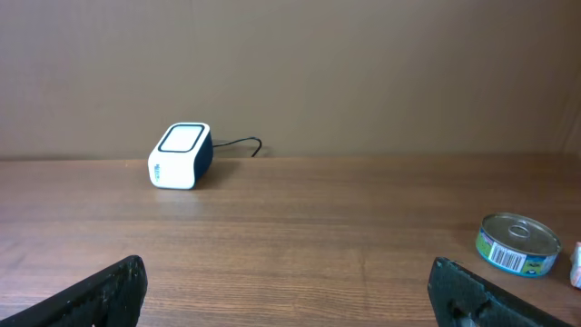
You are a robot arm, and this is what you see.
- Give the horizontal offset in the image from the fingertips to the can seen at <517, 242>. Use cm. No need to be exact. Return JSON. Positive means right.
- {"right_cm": 26}
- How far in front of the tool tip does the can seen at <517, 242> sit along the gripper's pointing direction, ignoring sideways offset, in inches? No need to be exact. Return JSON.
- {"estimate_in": 8}
